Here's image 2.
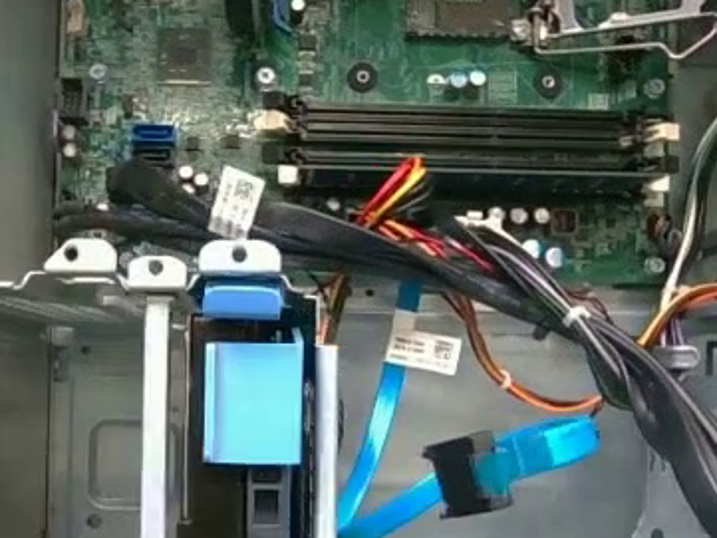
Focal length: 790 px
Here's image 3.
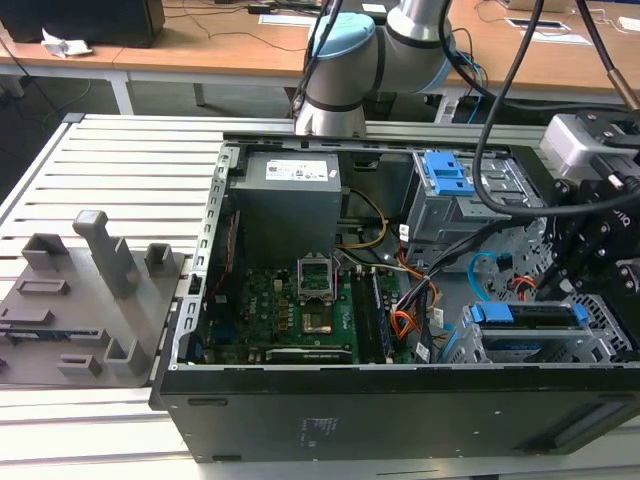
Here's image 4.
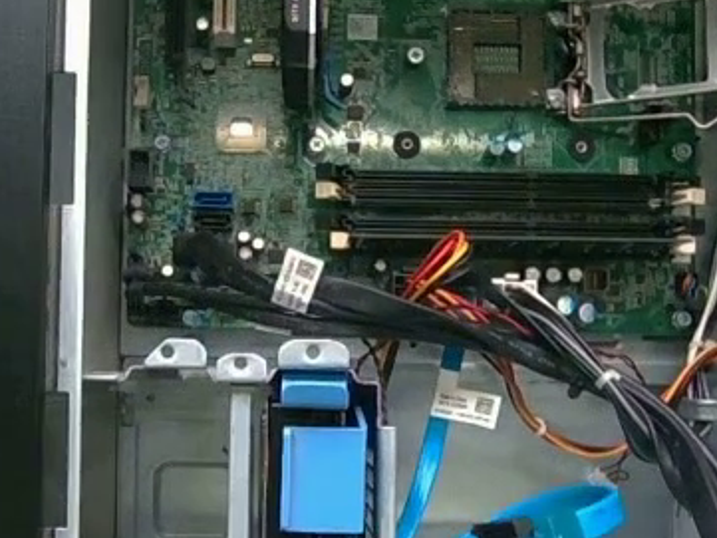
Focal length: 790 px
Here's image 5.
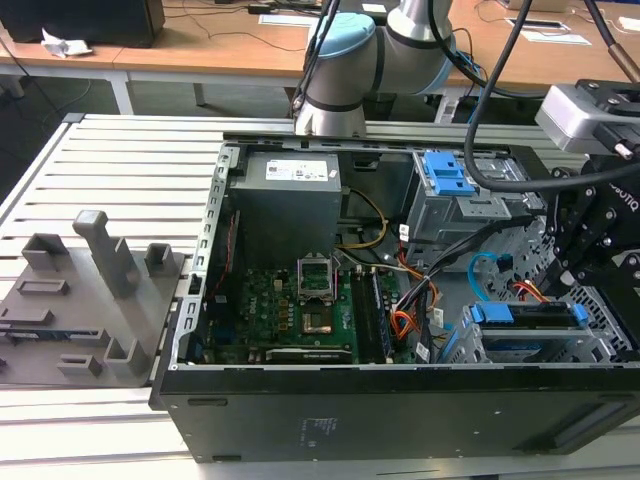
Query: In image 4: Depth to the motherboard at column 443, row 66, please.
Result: 355 mm
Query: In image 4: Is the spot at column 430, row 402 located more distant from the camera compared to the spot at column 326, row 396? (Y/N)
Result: Y
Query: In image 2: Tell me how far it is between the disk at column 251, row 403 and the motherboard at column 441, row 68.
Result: 204 mm
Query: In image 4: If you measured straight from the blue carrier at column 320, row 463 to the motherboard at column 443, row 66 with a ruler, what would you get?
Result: 216 mm
